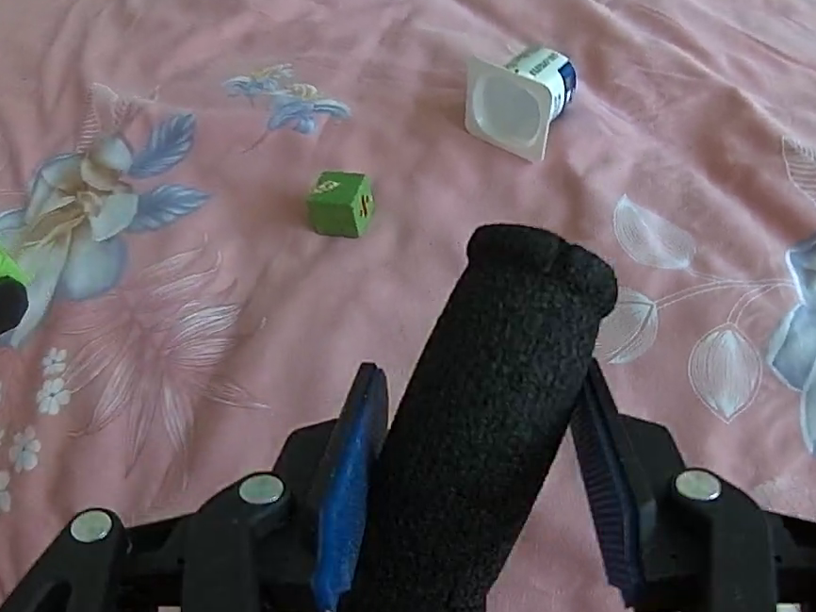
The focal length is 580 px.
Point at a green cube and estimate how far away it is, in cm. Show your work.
Location: (339, 205)
Edges: (337, 236), (342, 171)
Span in the image = sqrt((342 - 337)**2 + (236 - 171)**2) = 65 px
True span ~ 4.0 cm
Distance = focal length * true span / span in the image = 580 * 4.0 / 65 = 35.7 cm
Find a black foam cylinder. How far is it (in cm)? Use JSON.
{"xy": [483, 443], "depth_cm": 9.3}
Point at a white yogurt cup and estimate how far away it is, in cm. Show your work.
Location: (521, 94)
Edges: (518, 156), (522, 51)
Span in the image = sqrt((522 - 518)**2 + (156 - 51)**2) = 105 px
True span ~ 7.2 cm
Distance = focal length * true span / span in the image = 580 * 7.2 / 105 = 39.8 cm
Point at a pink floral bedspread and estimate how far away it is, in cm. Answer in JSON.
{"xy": [766, 0], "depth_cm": 53.6}
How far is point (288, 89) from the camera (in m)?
0.447
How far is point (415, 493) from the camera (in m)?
0.091
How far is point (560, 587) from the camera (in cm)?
21.5
